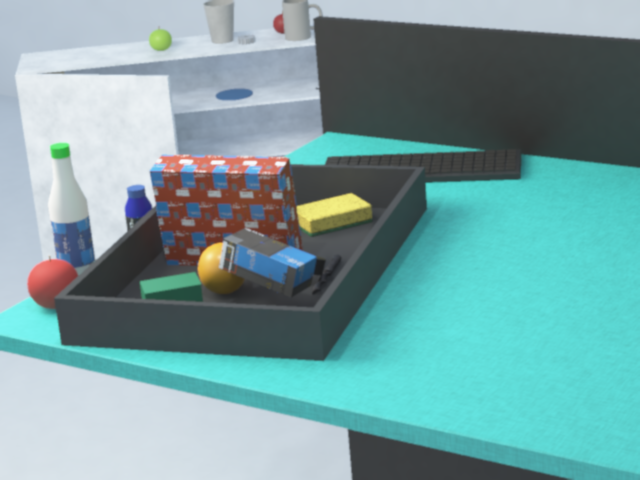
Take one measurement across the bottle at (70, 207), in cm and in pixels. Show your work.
True span ≈ 6.0 cm
Edges: (49, 211), (87, 205)
Apparent span = sqrt((87 - 49)^2 + (211 - 205)^2) = 38 px
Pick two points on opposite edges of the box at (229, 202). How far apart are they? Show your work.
True span ≈ 22.2 cm
Edges: (157, 213), (294, 194)
Apparent span = sqrt((294 - 157)^2 + (213 - 194)^2) = 138 px
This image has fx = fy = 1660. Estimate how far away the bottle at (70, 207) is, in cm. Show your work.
Distance = focal length * true span / apparent span = 1660 * 6.0 / 38 = 262.1 cm
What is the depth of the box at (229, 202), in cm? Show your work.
Distance = focal length * true span / apparent span = 1660 * 22.2 / 138 = 267.0 cm
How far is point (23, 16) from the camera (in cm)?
689.0
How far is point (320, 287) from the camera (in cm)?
251.8
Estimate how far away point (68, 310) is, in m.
2.389
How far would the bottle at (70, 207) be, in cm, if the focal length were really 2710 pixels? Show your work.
Distance = focal length * true span / apparent span = 2710 * 6.0 / 38 = 427.9 cm
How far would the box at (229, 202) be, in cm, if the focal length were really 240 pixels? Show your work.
Distance = focal length * true span / apparent span = 240 * 22.2 / 138 = 38.6 cm
